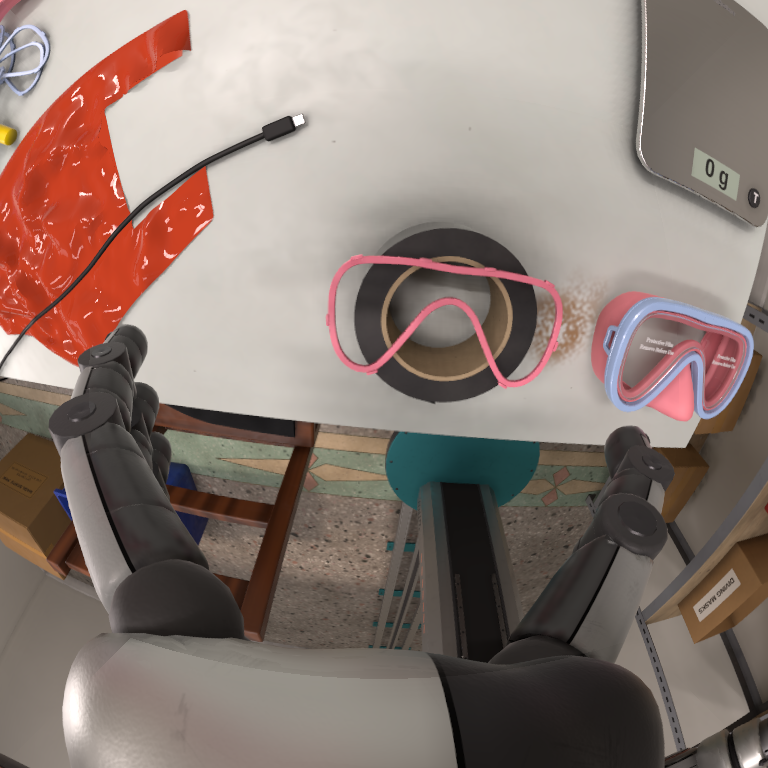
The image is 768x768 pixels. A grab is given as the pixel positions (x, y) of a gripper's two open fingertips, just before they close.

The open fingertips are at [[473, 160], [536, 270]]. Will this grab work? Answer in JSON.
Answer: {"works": false, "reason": "finger_hits_object"}

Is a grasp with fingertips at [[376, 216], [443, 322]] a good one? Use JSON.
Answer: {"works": true}

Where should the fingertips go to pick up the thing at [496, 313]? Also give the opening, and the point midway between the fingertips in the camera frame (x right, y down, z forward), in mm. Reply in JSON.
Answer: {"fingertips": [[398, 220], [439, 309]], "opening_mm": 66, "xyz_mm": [23, -76, 234]}

